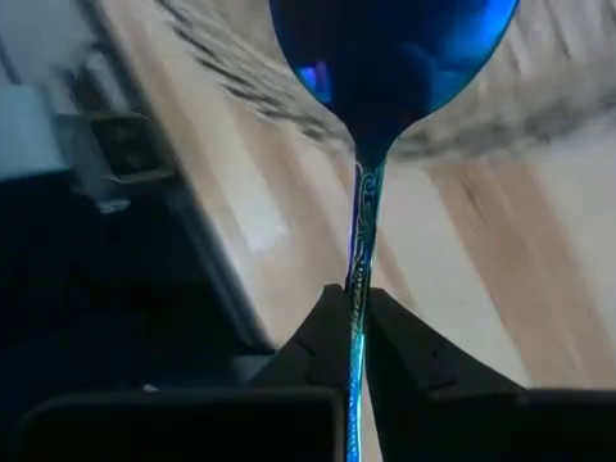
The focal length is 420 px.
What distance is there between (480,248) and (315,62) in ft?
0.32

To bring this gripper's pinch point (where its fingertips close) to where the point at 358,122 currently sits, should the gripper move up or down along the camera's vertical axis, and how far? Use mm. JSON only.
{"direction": "up", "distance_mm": 42}

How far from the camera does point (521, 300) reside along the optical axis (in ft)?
0.48

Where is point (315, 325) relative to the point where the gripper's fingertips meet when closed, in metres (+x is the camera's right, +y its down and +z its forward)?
(-0.011, -0.001, -0.028)

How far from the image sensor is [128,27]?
208 millimetres

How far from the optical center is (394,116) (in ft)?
0.28

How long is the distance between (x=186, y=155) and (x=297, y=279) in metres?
0.08

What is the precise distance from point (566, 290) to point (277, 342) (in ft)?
0.42

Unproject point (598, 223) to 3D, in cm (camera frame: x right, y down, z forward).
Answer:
(9.3, -0.2, 13.1)

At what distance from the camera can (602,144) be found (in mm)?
125

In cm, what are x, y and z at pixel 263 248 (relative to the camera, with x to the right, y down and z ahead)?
(-2.1, 0.8, 19.7)

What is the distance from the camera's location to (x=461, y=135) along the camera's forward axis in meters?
0.14

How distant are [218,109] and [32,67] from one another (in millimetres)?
141

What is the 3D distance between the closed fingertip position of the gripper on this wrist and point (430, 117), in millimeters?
77

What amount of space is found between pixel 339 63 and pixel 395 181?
0.262 feet

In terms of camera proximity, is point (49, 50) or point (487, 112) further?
point (49, 50)

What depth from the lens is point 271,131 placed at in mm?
180

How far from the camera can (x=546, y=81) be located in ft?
0.41

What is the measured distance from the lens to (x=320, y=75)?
0.285ft

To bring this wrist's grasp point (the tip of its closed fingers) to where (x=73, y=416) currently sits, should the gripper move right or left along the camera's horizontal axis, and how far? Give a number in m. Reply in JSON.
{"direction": "left", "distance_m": 0.033}

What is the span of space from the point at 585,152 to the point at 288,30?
3.98 inches

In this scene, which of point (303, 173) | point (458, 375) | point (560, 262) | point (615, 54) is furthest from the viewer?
point (303, 173)

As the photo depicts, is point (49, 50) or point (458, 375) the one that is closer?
point (458, 375)

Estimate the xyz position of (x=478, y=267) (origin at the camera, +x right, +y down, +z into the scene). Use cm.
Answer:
(6.3, 1.3, 15.2)

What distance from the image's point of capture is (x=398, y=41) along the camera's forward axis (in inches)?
3.20

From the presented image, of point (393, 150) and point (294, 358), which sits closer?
point (294, 358)

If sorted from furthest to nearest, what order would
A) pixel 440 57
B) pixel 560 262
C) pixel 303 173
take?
pixel 303 173 > pixel 560 262 > pixel 440 57
